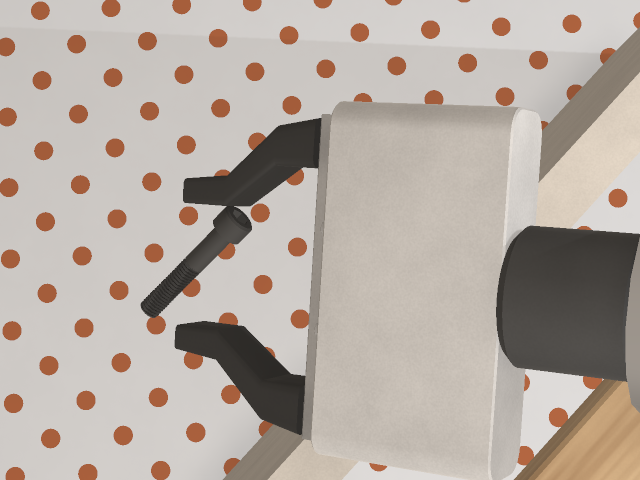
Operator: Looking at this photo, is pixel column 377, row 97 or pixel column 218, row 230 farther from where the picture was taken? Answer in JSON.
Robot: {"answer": "pixel column 377, row 97"}
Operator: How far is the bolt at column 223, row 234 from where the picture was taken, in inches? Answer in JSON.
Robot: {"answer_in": 17.8}
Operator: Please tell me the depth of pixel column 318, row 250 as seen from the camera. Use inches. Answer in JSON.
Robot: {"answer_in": 17.0}
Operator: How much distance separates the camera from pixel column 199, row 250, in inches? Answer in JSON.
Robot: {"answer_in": 18.1}
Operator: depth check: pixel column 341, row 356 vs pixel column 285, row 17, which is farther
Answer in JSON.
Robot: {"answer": "pixel column 285, row 17"}
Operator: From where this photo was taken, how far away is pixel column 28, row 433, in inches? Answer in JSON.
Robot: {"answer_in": 50.4}
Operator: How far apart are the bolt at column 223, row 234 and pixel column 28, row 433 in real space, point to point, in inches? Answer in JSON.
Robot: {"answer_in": 35.0}
